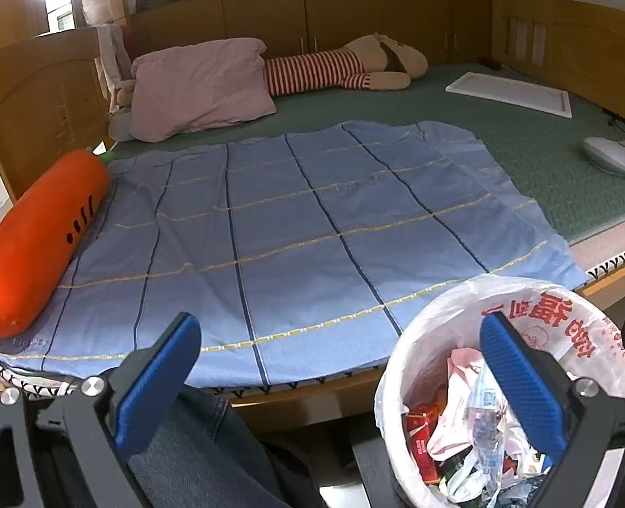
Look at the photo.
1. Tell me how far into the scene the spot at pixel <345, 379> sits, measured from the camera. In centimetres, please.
37.2 cm.
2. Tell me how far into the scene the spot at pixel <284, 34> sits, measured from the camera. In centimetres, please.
133.8 cm.
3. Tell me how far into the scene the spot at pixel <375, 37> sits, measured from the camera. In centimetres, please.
118.3 cm.
